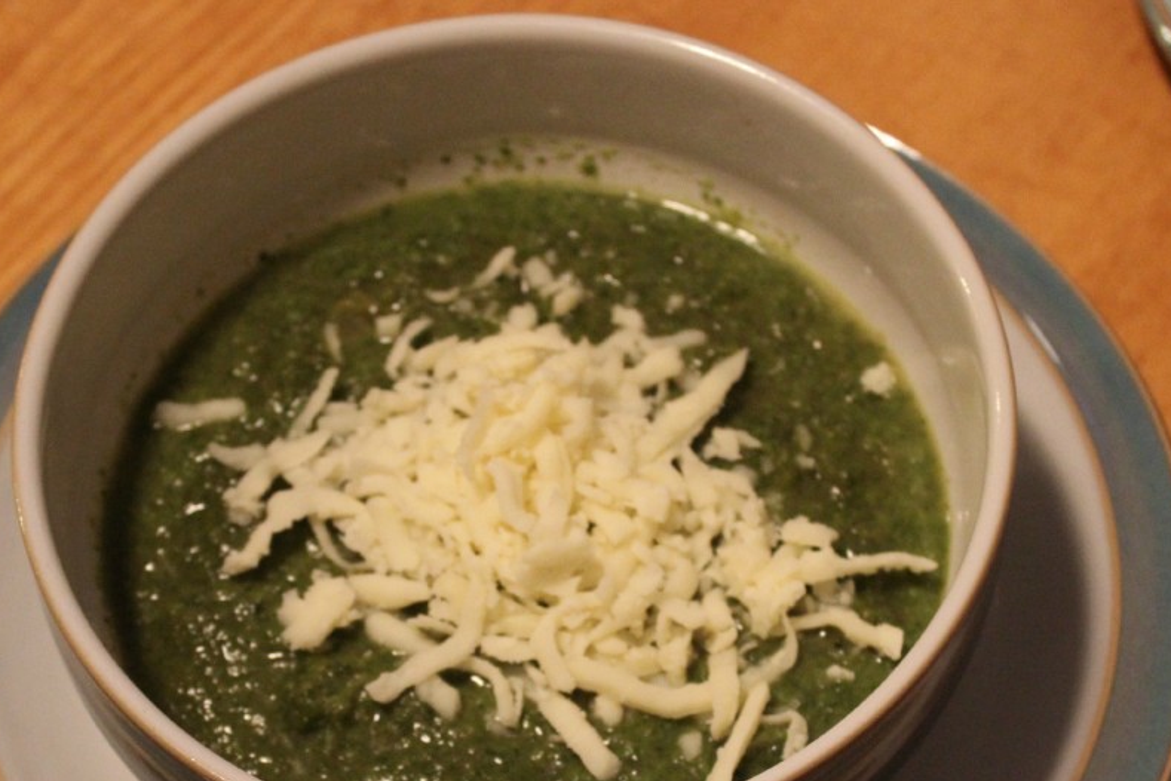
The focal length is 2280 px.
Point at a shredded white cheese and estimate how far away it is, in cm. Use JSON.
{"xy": [552, 527], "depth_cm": 36.0}
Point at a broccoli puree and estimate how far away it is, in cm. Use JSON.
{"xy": [322, 686], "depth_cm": 36.0}
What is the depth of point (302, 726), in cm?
35.8
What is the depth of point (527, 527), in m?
0.358
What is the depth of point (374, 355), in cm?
39.5
